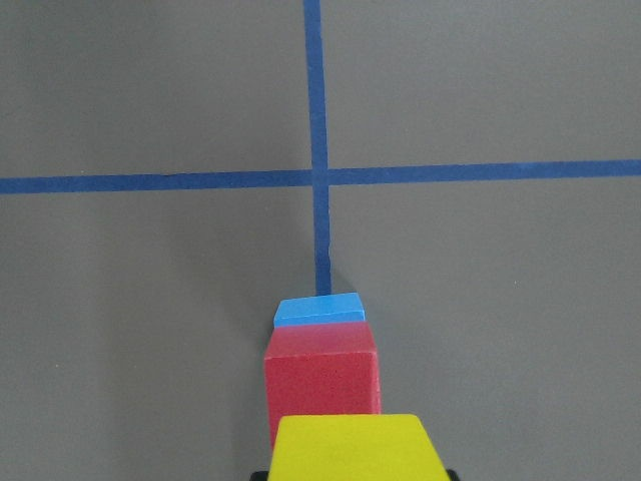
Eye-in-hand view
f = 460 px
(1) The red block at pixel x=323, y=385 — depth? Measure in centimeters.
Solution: 20.9 cm
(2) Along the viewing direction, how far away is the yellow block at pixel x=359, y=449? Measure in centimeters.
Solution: 13.8 cm
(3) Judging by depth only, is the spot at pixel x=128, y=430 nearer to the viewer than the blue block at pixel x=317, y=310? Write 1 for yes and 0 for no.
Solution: 0
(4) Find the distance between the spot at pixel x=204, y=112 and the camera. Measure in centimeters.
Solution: 28.1 cm
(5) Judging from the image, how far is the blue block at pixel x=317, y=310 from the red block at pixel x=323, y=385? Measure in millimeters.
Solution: 55 mm
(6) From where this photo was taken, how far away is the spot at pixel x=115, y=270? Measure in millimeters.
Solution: 292 mm
